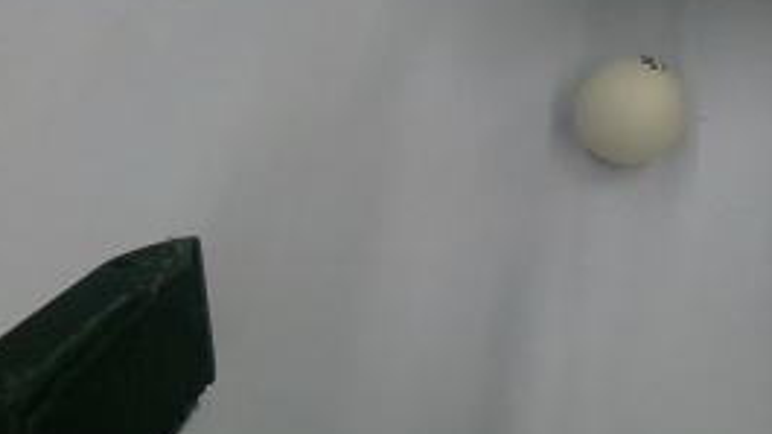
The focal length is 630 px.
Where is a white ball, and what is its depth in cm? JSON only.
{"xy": [633, 106], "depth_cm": 22.1}
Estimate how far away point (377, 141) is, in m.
0.27
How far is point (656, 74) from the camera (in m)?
0.22
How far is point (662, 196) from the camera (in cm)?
24.5
